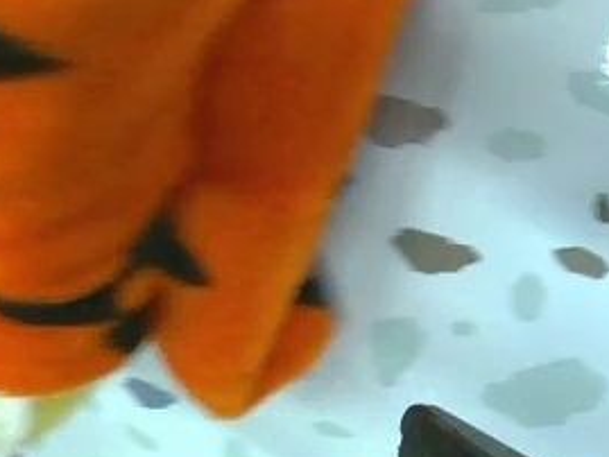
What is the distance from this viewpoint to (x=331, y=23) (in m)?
0.172

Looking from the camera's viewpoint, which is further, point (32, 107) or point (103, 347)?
point (103, 347)

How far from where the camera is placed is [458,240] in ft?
0.663

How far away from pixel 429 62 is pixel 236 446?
134 mm

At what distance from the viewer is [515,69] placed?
18.1 cm

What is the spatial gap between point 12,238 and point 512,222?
0.103 m

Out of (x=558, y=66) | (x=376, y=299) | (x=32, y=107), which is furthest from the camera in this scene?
(x=376, y=299)

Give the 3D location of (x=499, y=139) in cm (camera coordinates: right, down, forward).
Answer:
(3.8, -1.7, 18.8)

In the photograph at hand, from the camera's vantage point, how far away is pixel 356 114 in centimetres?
18.4

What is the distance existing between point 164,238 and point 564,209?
3.19 inches

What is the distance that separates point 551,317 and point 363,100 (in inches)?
2.45

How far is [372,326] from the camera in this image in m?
0.223

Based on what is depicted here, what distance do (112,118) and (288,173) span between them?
0.170ft

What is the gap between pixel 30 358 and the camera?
0.176m

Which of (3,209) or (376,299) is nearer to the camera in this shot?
(3,209)

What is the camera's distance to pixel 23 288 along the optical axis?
16.1 centimetres

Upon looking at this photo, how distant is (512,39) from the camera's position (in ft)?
0.589

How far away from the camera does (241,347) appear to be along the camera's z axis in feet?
0.687

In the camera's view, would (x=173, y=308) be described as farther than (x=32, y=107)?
Yes

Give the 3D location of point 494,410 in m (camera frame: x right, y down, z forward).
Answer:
(0.044, 0.043, 0.215)

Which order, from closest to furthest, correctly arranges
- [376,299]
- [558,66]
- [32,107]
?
[32,107], [558,66], [376,299]

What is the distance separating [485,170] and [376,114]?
2.6 centimetres

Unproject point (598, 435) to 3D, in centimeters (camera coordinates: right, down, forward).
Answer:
(6.4, 4.6, 20.4)
